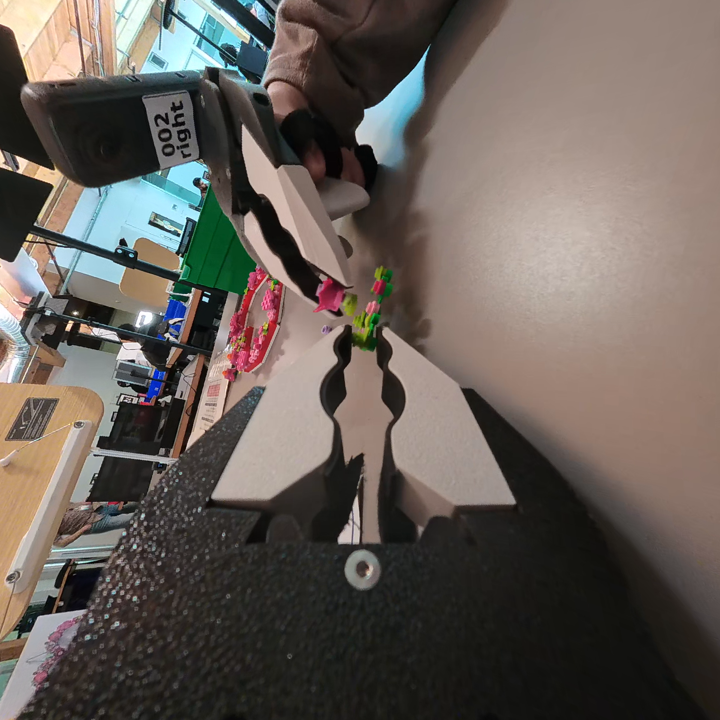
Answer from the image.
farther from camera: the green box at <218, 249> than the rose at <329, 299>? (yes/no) yes
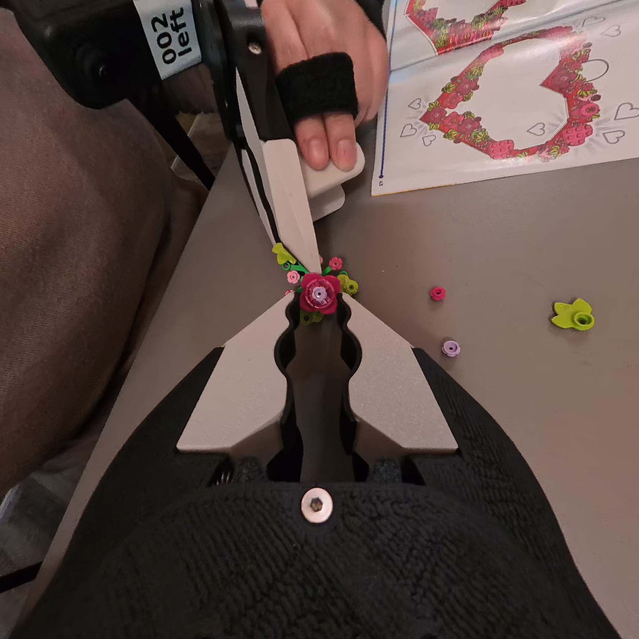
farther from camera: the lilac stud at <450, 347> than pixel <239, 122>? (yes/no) no
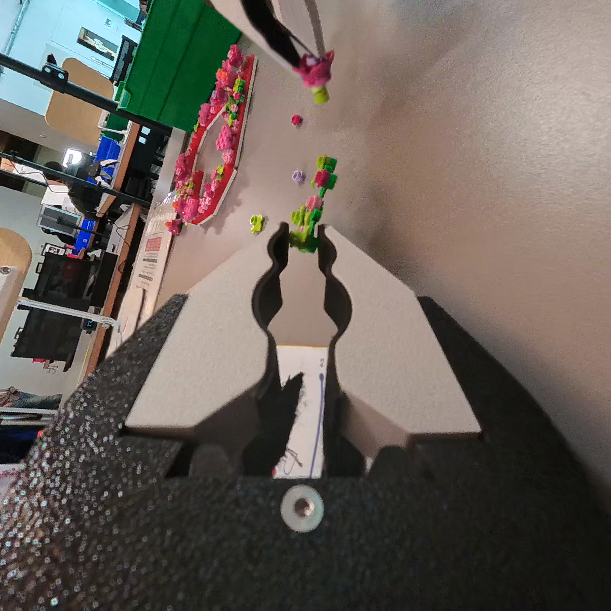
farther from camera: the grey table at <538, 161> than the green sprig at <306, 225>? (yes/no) no
